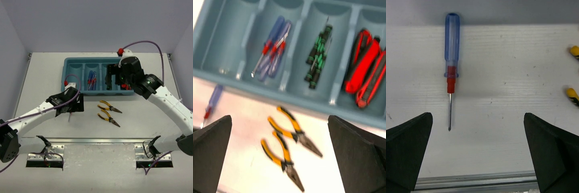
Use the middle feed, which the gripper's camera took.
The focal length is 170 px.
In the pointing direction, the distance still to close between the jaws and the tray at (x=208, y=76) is 210 mm.
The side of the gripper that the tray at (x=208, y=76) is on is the left.
